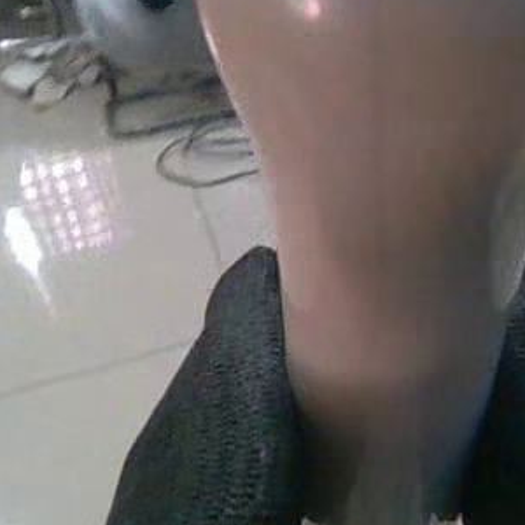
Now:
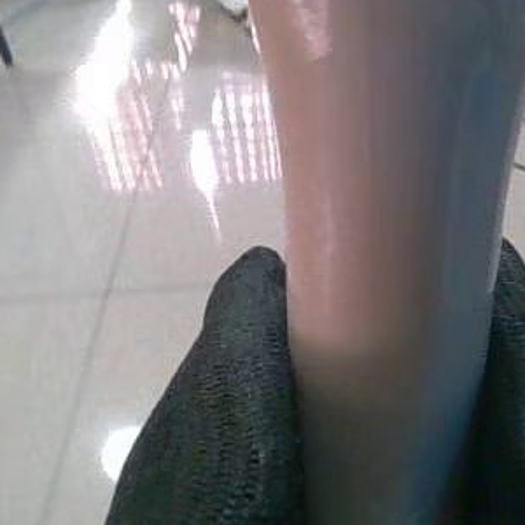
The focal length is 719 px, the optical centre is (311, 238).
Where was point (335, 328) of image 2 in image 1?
moved
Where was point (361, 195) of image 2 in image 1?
moved
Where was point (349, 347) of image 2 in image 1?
moved
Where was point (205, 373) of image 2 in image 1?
on the gripper
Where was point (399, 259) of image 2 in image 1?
moved
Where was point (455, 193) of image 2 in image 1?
moved
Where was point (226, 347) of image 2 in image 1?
on the gripper
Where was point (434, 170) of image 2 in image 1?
moved
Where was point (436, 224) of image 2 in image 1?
moved
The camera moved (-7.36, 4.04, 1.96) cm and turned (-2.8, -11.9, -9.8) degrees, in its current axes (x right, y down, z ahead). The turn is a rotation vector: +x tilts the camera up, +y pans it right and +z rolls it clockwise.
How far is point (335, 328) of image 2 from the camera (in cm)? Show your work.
Match in image 1: it moved, so can't triangulate
Depth by eye ≈ 6.2 cm
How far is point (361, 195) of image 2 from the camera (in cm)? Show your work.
Match in image 1: it moved, so can't triangulate
Depth by eye ≈ 5.7 cm
